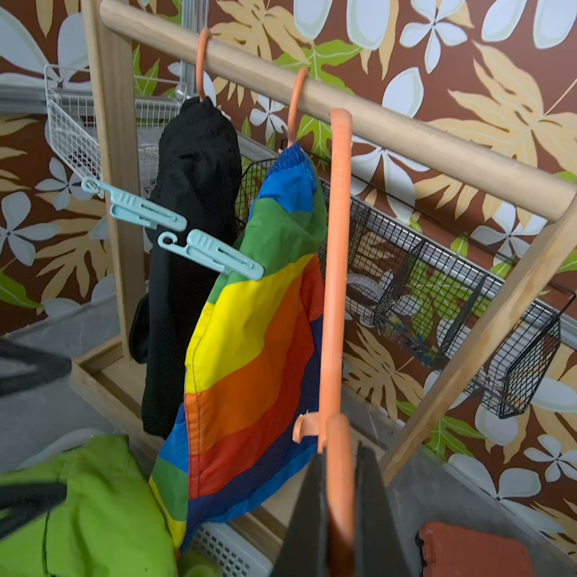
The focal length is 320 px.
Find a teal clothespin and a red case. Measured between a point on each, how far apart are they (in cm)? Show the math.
Teal clothespin: pixel (208, 251), depth ≈ 23.3 cm
Red case: pixel (461, 551), depth ≈ 51.9 cm
Difference across the image ≈ 51.8 cm
Depth difference = 51.9 - 23.3 = 28.6 cm
Distance = sqrt(difference across the image^2 + depth difference^2) = sqrt(51.8^2 + 28.6^2) = 59.2 cm
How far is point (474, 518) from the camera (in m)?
0.64
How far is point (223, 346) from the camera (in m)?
0.25
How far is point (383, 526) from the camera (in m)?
0.07
